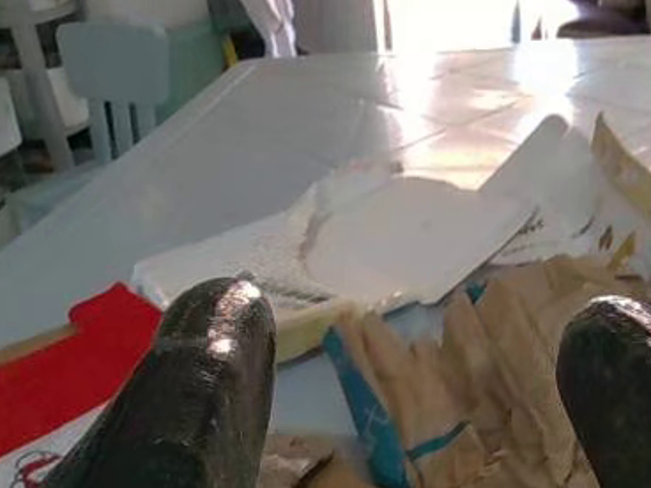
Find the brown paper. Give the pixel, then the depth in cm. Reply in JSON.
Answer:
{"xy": [538, 423], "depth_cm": 18.4}

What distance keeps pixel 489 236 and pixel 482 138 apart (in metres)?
0.202

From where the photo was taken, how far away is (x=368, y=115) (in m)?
0.573

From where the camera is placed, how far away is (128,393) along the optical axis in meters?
0.074

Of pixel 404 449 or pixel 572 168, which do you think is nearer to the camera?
pixel 404 449

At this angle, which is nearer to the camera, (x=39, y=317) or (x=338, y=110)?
(x=39, y=317)

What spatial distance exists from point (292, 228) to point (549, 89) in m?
0.343

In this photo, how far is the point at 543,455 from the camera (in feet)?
0.570

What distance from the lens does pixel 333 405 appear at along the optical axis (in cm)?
22.4

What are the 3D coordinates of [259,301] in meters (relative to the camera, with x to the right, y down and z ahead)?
(-0.009, 0.008, 0.099)

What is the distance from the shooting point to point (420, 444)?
0.624ft

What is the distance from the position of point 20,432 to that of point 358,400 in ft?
0.343

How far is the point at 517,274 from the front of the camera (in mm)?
243

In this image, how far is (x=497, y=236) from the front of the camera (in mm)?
307

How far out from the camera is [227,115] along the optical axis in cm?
61.5

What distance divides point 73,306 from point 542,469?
19.9 centimetres

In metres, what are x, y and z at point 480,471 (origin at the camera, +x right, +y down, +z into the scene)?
(0.038, 0.056, 0.176)

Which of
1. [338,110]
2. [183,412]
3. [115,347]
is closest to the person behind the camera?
[183,412]
